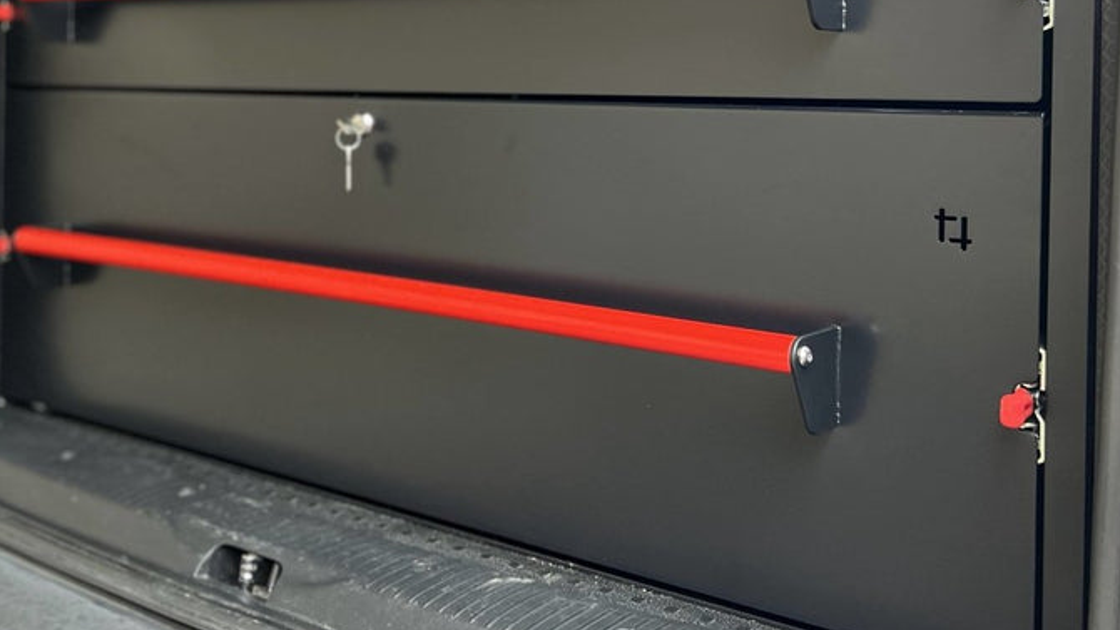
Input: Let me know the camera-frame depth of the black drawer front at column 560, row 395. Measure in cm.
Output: Maybe 175.5 cm.
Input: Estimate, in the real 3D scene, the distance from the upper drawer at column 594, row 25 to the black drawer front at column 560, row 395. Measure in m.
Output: It's about 0.381 m.
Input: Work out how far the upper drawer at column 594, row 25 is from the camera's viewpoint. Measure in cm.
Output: Maybe 171.5 cm.
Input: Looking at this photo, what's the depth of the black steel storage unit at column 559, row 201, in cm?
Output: It's 174.3 cm away.
